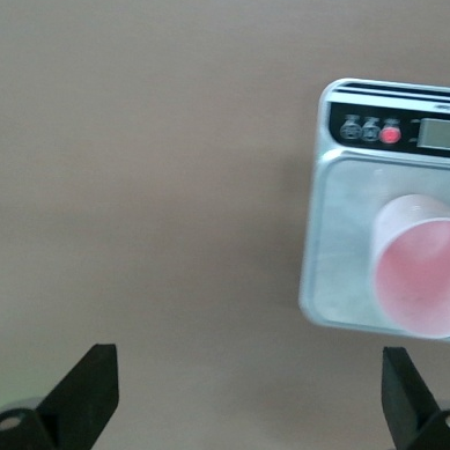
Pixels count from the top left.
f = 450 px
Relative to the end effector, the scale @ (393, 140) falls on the right.
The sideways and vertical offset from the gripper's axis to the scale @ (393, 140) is 93 mm right and 81 mm up.
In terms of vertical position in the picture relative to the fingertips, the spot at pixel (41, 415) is further down.
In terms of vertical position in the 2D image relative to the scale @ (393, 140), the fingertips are further down.
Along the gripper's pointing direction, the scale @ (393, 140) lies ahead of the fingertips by 170 mm.
